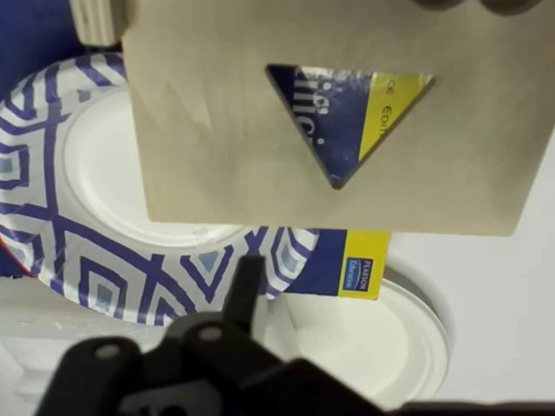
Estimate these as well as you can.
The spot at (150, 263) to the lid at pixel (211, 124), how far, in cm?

That's roughly 16.2cm.

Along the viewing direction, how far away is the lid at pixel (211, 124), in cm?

17.4cm, roughly.

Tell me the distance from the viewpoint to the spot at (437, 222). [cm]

Somewhere near 19.5cm.

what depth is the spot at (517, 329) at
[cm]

About 41.4cm.

